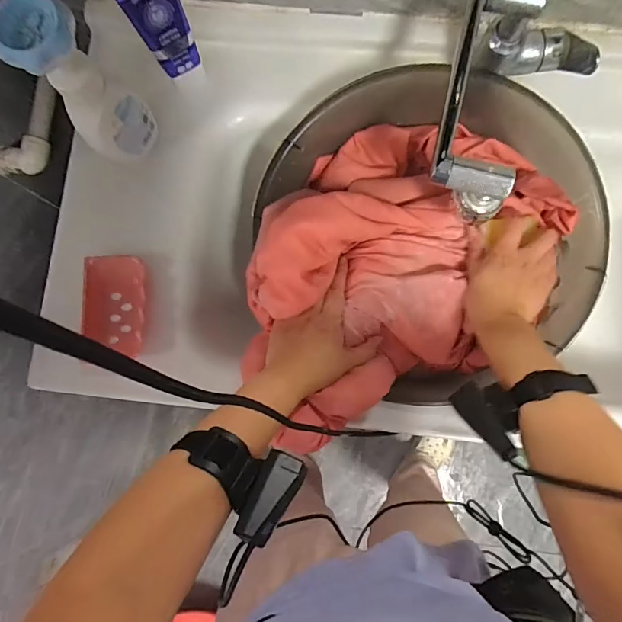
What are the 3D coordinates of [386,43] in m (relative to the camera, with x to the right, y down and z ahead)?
(0.096, -0.335, 0.552)

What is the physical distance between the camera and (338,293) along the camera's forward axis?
1.556 feet

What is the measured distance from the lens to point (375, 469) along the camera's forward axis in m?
1.303

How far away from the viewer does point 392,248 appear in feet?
1.577

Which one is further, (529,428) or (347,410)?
(347,410)

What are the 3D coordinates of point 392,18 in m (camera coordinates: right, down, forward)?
(0.100, -0.356, 0.537)

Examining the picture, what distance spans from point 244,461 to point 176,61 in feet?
1.557

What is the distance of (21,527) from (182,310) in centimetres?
60.1

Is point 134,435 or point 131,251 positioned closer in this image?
point 131,251

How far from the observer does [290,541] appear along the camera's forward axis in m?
0.544

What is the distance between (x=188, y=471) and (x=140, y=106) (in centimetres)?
44.3

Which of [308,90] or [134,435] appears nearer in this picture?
[308,90]

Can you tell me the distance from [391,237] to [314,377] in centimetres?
18.2

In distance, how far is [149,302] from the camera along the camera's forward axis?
0.541 meters

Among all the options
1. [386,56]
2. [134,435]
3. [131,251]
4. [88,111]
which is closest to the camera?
[88,111]

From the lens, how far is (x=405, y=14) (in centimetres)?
53.2

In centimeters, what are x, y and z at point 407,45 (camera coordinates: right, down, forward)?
(12.2, -33.2, 55.0)

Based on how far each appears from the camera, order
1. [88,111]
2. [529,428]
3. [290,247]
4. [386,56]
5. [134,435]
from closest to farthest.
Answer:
[529,428] → [290,247] → [88,111] → [386,56] → [134,435]

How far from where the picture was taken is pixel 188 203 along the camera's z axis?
57.0cm

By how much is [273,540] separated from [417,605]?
0.305m

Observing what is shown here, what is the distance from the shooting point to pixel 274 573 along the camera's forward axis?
459 millimetres

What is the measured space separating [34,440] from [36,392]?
102mm

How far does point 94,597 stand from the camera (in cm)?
23.7
